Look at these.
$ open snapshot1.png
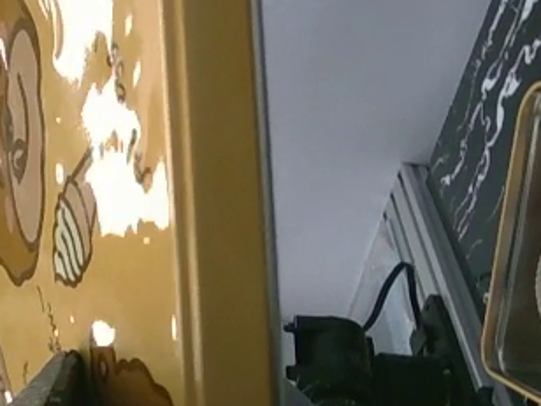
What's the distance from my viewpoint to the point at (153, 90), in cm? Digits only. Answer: 9.2
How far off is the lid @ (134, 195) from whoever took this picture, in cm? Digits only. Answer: 10.2
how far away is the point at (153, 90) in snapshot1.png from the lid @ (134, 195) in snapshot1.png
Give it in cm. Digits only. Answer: 1.7
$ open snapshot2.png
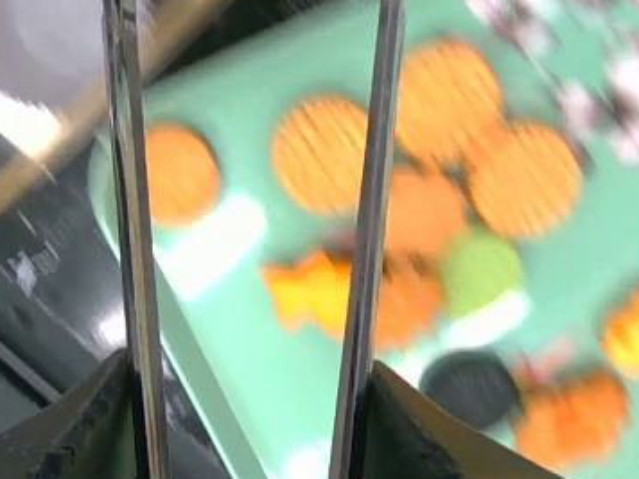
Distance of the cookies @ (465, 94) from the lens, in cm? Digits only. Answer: 30.0
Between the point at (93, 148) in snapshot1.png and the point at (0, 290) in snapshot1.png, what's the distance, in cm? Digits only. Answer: 9.6
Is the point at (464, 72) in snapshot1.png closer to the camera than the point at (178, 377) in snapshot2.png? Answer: No.
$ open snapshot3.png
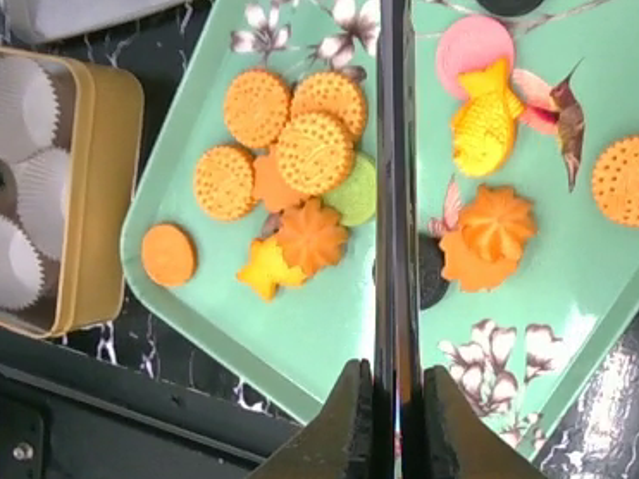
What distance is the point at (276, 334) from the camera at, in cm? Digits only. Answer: 45.1
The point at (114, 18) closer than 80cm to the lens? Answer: Yes.
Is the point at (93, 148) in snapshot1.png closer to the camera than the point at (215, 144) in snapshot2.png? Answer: Yes.
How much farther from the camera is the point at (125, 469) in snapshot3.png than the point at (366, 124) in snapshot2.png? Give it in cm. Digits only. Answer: 21.8
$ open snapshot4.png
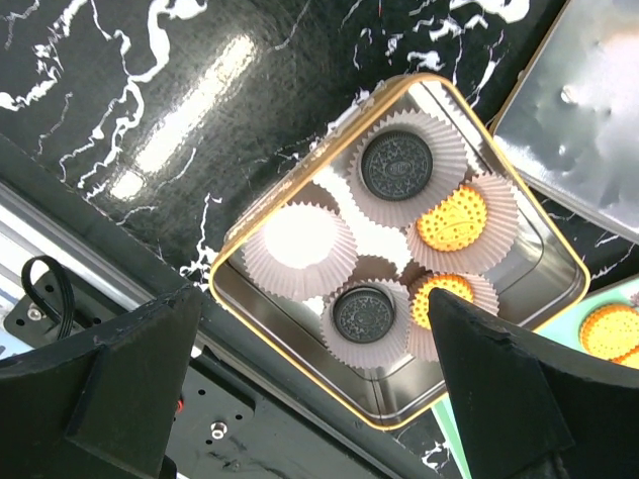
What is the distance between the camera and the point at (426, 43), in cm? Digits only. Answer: 24.5
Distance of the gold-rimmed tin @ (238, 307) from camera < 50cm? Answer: Yes.
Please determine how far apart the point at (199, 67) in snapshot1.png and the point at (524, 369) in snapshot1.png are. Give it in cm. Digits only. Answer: 41.7
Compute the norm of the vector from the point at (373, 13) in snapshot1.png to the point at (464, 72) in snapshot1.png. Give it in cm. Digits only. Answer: 11.2
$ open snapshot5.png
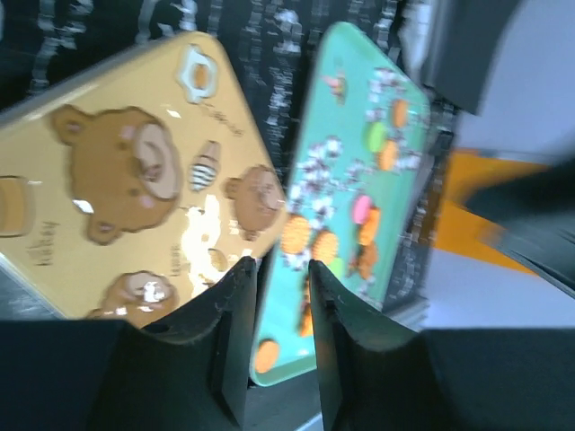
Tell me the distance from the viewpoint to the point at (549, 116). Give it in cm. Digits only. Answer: 72.3
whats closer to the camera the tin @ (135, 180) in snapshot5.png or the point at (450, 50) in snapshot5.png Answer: tin @ (135, 180) in snapshot5.png
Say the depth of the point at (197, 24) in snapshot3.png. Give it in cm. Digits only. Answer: 46.3
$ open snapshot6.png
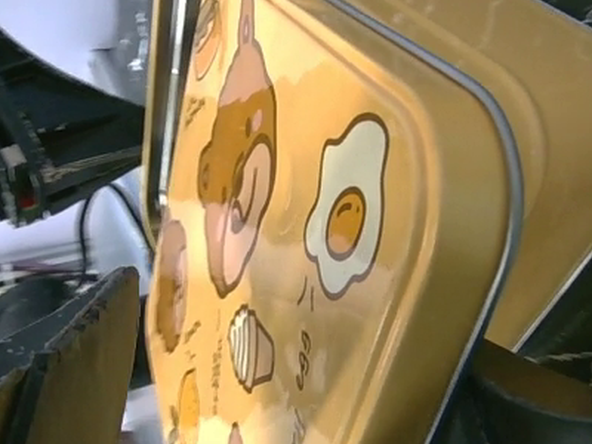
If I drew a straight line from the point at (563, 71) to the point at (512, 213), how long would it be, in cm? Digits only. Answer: 4.2
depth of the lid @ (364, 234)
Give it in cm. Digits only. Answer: 9.6
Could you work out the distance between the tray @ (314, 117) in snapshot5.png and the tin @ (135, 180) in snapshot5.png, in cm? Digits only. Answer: 25.4
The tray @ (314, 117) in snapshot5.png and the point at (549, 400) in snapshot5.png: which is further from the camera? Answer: tray @ (314, 117) in snapshot5.png
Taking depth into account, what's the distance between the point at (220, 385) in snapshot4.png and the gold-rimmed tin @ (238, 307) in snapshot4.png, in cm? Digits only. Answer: 11.5
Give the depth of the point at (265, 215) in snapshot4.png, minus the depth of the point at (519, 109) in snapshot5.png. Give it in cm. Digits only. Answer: -52.9
